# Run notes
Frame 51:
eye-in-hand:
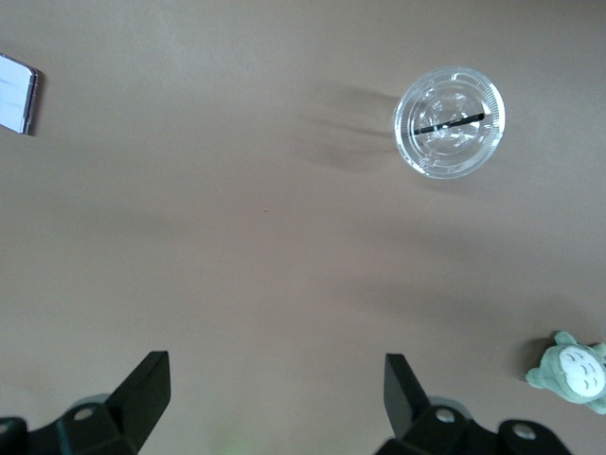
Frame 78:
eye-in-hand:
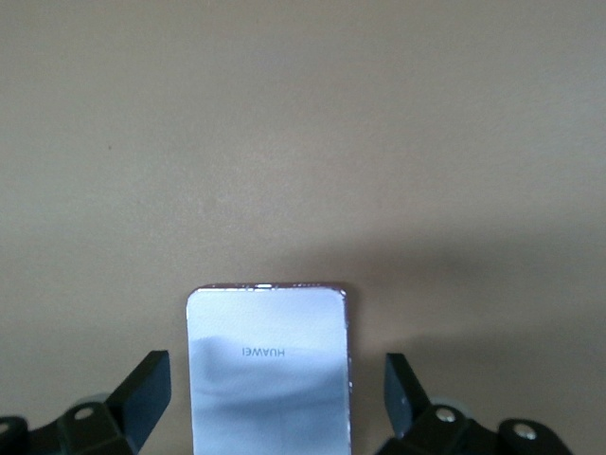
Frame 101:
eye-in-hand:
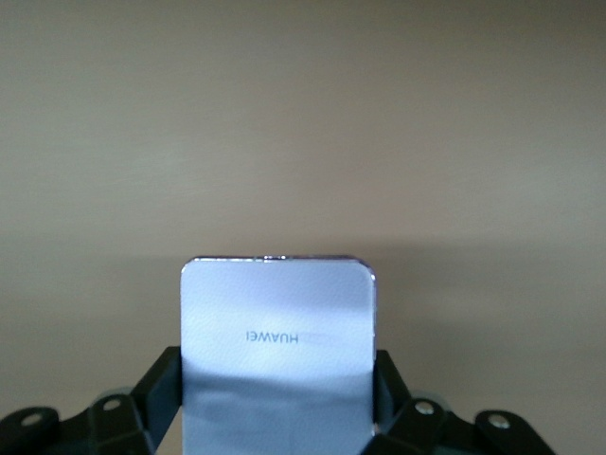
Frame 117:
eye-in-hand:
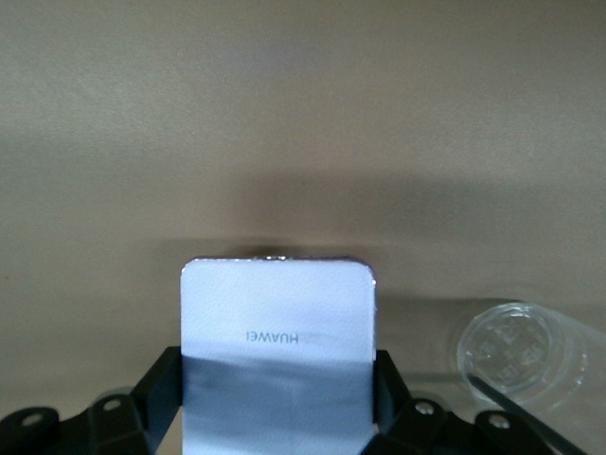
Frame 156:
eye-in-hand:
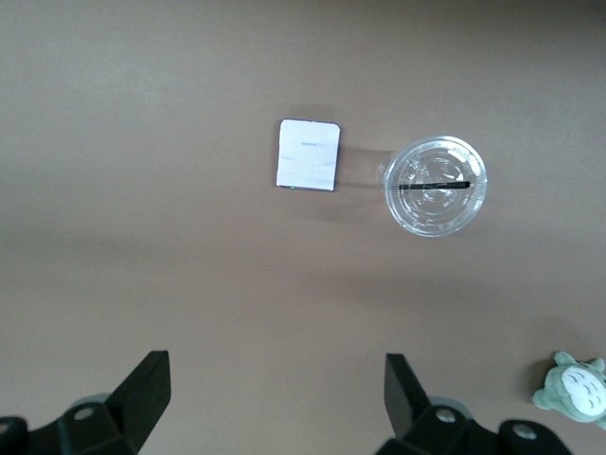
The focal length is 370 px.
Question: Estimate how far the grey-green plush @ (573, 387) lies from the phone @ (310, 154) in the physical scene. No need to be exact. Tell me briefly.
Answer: About 48 centimeters apart.

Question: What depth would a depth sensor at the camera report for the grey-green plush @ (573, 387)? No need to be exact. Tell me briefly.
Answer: The camera is 50 centimeters from the grey-green plush @ (573, 387).

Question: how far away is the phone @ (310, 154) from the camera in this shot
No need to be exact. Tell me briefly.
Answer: 47 centimeters.

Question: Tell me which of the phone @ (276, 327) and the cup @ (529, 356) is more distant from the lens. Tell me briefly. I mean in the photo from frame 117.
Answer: I'd go with the cup.

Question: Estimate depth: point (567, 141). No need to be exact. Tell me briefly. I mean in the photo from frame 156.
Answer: About 48 centimeters.

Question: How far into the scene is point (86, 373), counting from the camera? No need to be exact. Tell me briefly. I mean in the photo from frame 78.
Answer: It's about 19 centimeters away.

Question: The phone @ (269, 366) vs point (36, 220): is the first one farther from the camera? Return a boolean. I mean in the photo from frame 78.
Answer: False

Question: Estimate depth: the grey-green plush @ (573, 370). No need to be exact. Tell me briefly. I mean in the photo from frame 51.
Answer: Looks like 48 centimeters.

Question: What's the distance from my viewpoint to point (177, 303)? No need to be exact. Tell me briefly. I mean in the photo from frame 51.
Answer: Depth: 55 centimeters.

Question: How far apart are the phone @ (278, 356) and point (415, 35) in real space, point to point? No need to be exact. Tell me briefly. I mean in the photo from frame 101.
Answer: Somewhere around 22 centimeters.

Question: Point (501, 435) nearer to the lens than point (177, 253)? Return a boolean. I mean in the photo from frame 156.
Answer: True

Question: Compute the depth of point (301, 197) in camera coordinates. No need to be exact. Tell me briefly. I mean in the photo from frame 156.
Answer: Maybe 50 centimeters.

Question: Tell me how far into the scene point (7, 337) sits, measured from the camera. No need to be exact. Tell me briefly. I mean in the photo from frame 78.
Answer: Close to 20 centimeters.

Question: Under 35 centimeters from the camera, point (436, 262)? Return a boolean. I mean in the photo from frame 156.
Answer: False

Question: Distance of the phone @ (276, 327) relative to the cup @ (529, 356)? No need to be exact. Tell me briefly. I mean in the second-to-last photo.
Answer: Approximately 16 centimeters.

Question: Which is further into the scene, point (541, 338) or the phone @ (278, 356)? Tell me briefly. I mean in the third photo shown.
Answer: My answer is point (541, 338).

